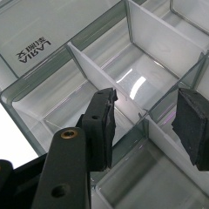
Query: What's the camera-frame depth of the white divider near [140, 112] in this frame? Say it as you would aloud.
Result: eighty-seven millimetres
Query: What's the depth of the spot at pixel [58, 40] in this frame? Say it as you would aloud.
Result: one hundred seventy-seven millimetres
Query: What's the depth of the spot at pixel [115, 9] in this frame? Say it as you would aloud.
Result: one hundred twenty-one millimetres
